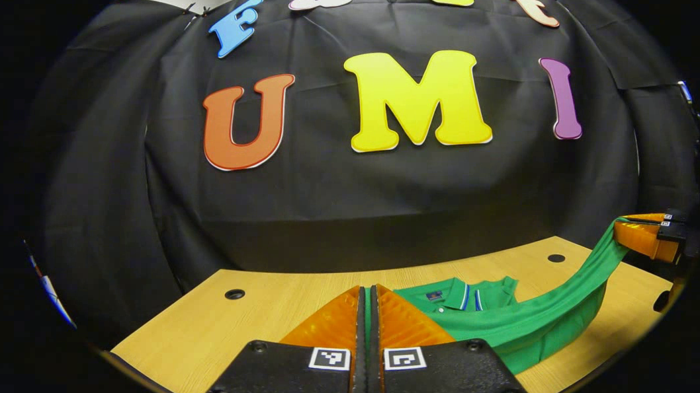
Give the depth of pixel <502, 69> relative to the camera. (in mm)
394 millimeters
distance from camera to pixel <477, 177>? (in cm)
47.0 centimeters
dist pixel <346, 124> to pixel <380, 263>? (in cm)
43.0 centimeters
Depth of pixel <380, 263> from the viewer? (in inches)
21.7 inches
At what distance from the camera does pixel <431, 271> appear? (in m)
0.504 meters
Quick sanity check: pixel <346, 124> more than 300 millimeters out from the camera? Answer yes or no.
yes
